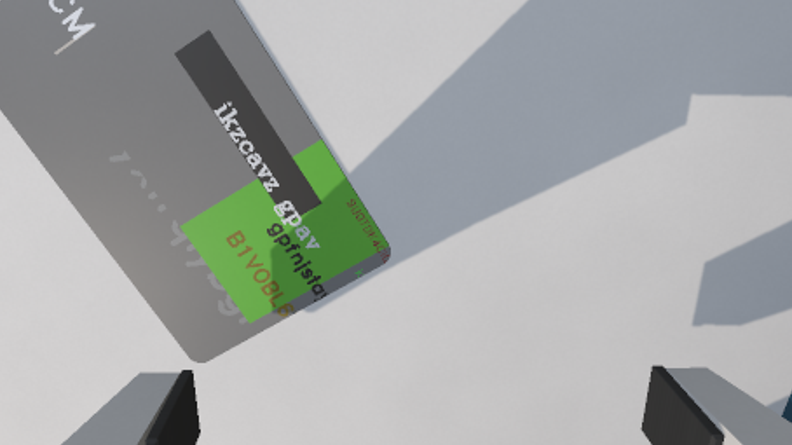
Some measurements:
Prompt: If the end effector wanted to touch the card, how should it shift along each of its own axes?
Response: 5.0 cm left, 4.6 cm up and 2.5 cm forward to get there.

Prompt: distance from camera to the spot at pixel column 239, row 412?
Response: I'd say 13.0 cm.

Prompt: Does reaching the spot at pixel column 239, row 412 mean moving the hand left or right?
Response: Going by the photo, left.

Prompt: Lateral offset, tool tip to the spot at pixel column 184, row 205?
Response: Maybe 4.9 cm left.

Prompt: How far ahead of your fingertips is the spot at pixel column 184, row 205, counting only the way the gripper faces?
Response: The spot at pixel column 184, row 205 is 2.4 cm ahead.

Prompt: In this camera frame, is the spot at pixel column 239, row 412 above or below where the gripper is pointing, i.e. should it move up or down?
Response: Go down.

